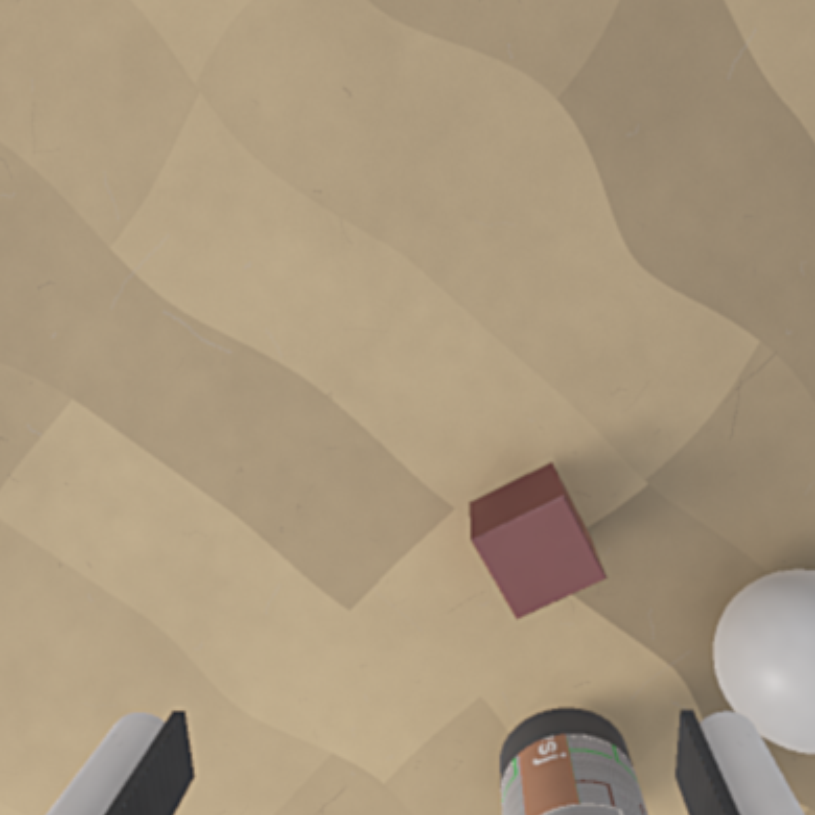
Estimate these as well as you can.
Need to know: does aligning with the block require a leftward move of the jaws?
No.
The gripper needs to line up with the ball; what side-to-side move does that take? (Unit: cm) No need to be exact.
10 cm right.
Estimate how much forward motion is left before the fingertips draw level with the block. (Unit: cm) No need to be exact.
About 9 cm.
